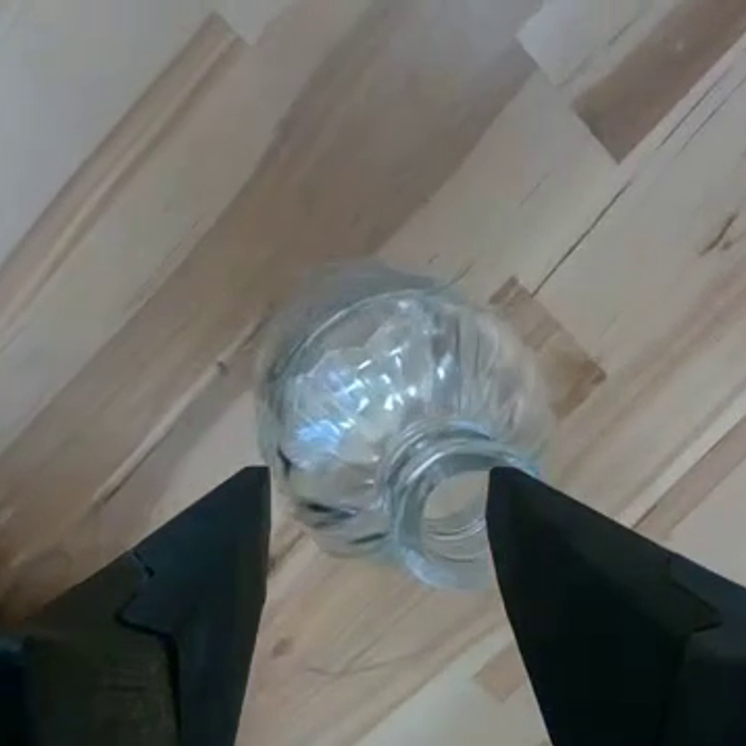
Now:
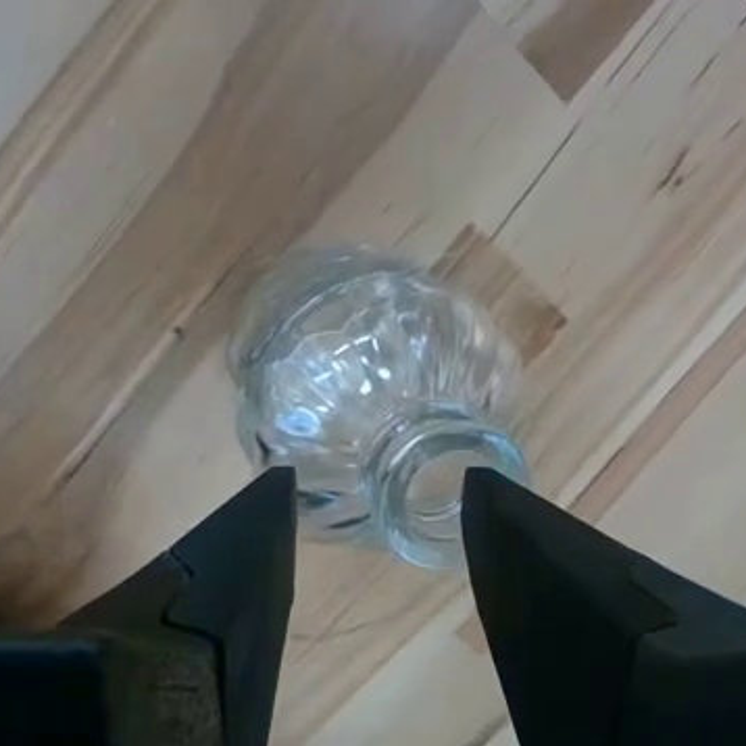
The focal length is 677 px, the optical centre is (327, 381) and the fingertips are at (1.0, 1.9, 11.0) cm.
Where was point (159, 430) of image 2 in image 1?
[197, 457]
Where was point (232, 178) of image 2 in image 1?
[284, 221]
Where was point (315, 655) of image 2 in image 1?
[335, 689]
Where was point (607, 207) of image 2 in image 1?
[652, 266]
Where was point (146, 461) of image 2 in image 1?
[182, 487]
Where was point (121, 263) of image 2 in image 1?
[172, 298]
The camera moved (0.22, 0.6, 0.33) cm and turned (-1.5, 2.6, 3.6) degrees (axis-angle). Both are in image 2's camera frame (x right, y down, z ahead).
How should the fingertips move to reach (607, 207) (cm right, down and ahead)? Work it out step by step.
In image 1: (652, 266)
Lens distortion: small
Without the rotation = (652, 266) rotated by (1.5, -2.6, -3.6) degrees = (608, 231)
Disparity in y = 231 - 207 = 24 px
Pixels from centre = 231 - 381 = -150 px
Depth = (focal length * move down - pixels from centre * move ahead) / disparity = (677 * 0.6 - (-150) * 0.33) / 24 = (406.2 - (-49.5)) / 24 = 455.7 / 24 = 19.0 cm
Right of the camera = (x - centre x) * depth / focal length = (607 - 327) * 19.0 / 677 = 7.9 cm
Down from the camera = (y - centre y) * depth / focal length = (207 - 381) * 19.0 / 677 = -4.9 cm
Offset = (right, down, depth) - fingertips = (7.9, -4.9, 19.0) - (1.0, 1.9, 11.0) = (6.9, -6.8, 8.0) cm
If I closed now, would that point be between the fingertips? no
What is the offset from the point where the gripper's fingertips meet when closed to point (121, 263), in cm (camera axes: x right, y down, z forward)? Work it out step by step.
In image 1: (172, 298)
Lens distortion: small
Without the rotation = (172, 298) rotated by (1.5, -2.6, -3.6) degrees = (133, 290)
Disparity in y = 290 - 263 = 27 px
Pixels from centre = 290 - 381 = -91 px
Depth = (focal length * move down - pixels from centre * move ahead) / disparity = (677 * 0.6 - (-91) * 0.33) / 27 = (406.2 - (-30.03)) / 27 = 436.23 / 27 = 16.2 cm
Right of the camera = (x - centre x) * depth / focal length = (121 - 327) * 16.2 / 677 = -4.9 cm
Down from the camera = (y - centre y) * depth / focal length = (263 - 381) * 16.2 / 677 = -2.8 cm
Offset = (right, down, depth) - fingertips = (-4.9, -2.8, 16.2) - (1.0, 1.9, 11.0) = (-5.9, -4.7, 5.2) cm
If I closed now, would that point be between the fingertips? no
